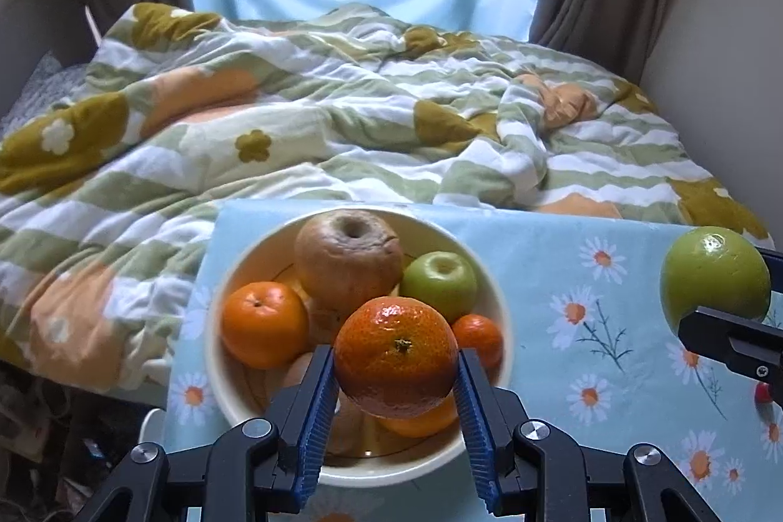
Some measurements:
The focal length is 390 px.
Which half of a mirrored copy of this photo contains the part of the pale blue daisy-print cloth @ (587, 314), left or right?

left

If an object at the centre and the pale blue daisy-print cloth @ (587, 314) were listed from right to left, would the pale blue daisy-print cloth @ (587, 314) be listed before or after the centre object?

before

